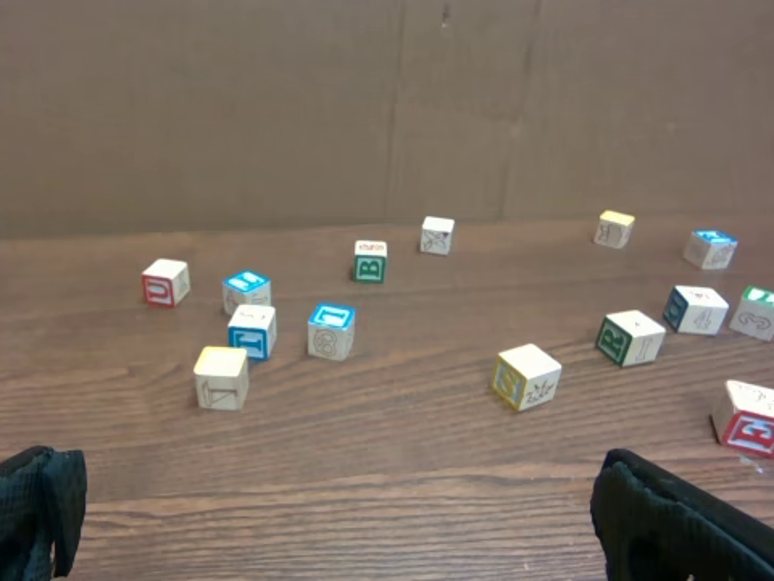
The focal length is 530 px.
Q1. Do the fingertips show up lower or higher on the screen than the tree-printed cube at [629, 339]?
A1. Lower.

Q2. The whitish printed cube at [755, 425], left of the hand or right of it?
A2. Right.

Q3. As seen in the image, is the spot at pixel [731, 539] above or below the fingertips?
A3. Below.

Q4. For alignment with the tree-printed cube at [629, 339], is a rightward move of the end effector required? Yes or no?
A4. Yes.

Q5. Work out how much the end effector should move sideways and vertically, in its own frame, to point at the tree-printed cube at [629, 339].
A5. 231 mm to the right; 129 mm down.

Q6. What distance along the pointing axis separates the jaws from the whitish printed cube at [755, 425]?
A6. 177 mm.

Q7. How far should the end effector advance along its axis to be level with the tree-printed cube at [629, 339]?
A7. 260 mm.

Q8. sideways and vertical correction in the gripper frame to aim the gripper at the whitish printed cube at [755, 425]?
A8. 266 mm to the right; 139 mm down.

